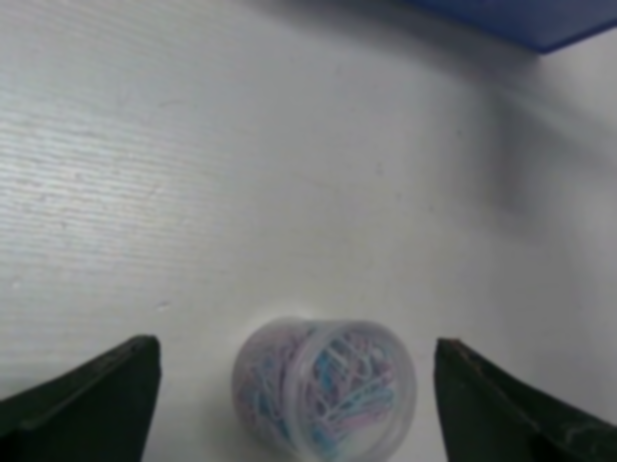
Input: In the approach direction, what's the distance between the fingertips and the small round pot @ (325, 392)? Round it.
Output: 2 centimetres
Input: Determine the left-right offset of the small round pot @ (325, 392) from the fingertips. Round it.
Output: 1 centimetre to the right
